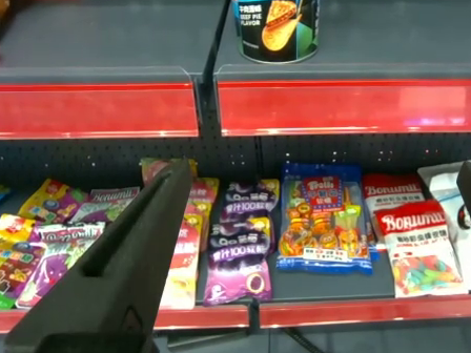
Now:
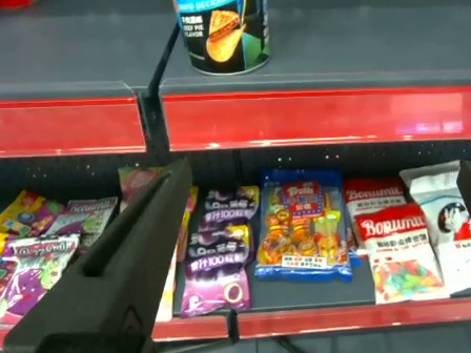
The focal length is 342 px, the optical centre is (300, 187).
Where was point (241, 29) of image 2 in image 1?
[296, 19]
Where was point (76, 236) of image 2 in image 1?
[101, 224]
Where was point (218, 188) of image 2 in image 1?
[238, 181]
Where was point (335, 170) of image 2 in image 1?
[355, 166]
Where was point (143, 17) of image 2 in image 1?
[187, 7]
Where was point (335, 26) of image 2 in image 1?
[376, 21]
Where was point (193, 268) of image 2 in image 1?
[216, 258]
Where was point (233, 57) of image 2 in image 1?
[286, 46]
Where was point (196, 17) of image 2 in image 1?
[255, 6]
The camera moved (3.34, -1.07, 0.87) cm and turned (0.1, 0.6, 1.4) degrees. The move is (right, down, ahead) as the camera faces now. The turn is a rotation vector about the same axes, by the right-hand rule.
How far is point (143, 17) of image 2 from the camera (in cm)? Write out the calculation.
Match in image 1: (187, 7)
Lens distortion: small
Corrected for the turn = (187, 7) rotated by (-0.1, -0.6, -1.4) degrees = (179, 10)
Disparity in x = 179 - 143 = 36 px
Pixels from centre = 179 - 300 = -121 px
Depth = (focal length * move right - pixels from centre * move ahead) / disparity = (342 * 3.34 - (-121) * 0.87) / 36 = (1142.28 - (-105.27)) / 36 = 1247.55 / 36 = 34.7 cm
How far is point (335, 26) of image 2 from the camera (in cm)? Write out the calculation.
Match in image 1: (376, 21)
Lens distortion: small
Corrected for the turn = (376, 21) rotated by (-0.1, -0.6, -1.4) degrees = (368, 20)
Disparity in x = 368 - 335 = 33 px
Pixels from centre = 368 - 300 = 68 px
Depth = (focal length * move right - pixels from centre * move ahead) / disparity = (342 * 3.34 - 68 * 0.87) / 33 = (1142.28 - 59.16) / 33 = 1083.12 / 33 = 32.8 cm
